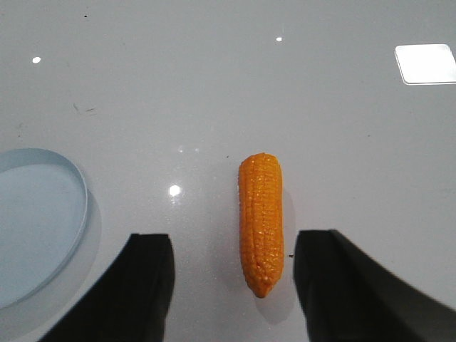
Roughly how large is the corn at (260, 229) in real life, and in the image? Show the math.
True span ≈ 13.1 cm
Edges: (259, 154), (262, 297)
Span in the image = sqrt((262 - 259)^2 + (297 - 154)^2) = 143 px
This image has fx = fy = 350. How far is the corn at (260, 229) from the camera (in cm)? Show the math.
Distance = focal length * true span / span in the image = 350 * 13.1 / 143 = 32.1 cm
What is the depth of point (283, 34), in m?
0.515
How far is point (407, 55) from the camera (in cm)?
46.6
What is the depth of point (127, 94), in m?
0.475
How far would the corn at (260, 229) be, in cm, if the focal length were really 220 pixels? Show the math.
Distance = focal length * true span / span in the image = 220 * 13.1 / 143 = 20.2 cm
